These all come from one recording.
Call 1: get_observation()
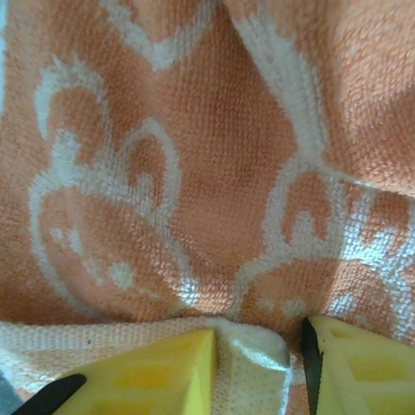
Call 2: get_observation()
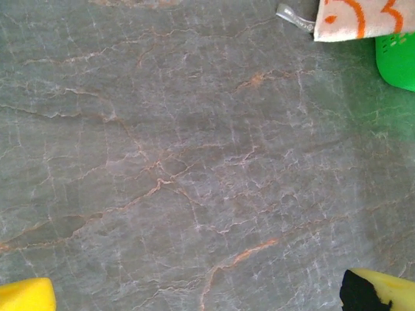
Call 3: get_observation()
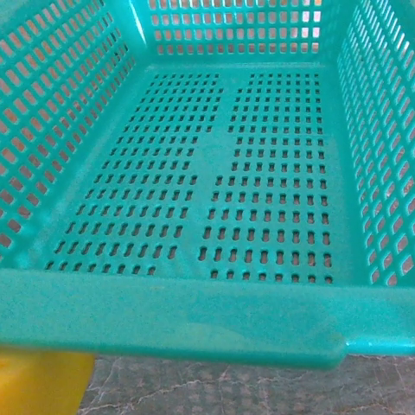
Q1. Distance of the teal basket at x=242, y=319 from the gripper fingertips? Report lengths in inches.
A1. 1.4

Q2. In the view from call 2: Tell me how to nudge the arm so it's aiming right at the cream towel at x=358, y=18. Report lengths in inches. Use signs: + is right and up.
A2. (7.6, 3.7)

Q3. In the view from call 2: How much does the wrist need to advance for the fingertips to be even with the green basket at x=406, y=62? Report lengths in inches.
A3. 12.1

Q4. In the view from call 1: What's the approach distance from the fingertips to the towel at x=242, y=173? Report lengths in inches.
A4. 0.3

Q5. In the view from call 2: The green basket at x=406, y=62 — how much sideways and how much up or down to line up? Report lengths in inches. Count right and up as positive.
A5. (9.9, 1.8)

